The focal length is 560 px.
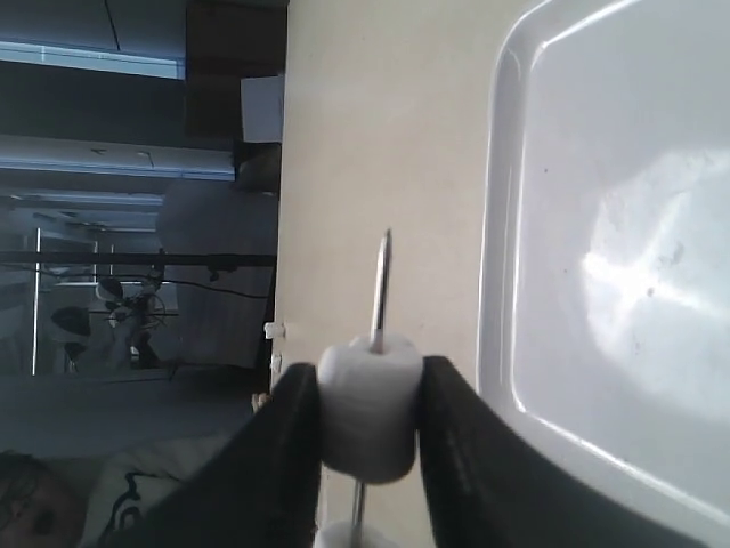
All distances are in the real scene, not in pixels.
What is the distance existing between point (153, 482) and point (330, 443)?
54.52 inches

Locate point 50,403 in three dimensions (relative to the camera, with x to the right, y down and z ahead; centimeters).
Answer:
(-105.1, 51.7, 190.9)

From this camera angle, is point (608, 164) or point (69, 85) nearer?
point (608, 164)

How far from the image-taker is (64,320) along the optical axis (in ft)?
9.977

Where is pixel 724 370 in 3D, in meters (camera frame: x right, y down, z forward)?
(0.100, 0.033, 0.156)

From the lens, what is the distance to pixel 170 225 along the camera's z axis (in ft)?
6.173

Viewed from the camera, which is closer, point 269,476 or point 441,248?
point 269,476

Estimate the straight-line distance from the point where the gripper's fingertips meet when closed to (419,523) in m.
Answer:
0.270

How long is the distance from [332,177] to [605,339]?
0.439 meters

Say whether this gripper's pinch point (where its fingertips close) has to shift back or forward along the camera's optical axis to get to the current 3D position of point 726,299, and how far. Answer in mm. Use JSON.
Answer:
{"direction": "forward", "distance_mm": 37}

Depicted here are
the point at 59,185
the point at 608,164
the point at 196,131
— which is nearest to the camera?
the point at 608,164

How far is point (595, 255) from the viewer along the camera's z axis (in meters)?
0.208

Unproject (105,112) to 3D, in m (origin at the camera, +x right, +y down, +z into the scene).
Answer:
(-1.141, -0.608, 2.509)

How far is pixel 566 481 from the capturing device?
7.2 cm

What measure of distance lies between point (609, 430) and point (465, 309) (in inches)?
4.59

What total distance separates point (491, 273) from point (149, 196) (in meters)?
3.766

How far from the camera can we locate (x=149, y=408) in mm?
1806

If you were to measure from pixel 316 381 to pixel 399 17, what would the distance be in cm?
38.4

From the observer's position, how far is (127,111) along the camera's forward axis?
98.76 inches

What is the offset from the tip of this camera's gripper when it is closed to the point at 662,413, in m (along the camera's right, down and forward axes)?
(0.091, 0.017, 0.056)

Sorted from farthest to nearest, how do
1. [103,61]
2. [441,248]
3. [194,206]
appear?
[103,61] > [194,206] > [441,248]

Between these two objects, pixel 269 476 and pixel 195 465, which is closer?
pixel 269 476

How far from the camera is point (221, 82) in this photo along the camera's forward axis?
80.55 inches

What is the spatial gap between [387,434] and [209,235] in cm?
180.0

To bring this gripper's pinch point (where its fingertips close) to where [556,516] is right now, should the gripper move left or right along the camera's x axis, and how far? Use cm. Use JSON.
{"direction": "right", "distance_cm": 2.0}

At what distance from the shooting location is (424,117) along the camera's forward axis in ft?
1.225

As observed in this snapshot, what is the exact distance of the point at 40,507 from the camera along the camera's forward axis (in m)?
1.233
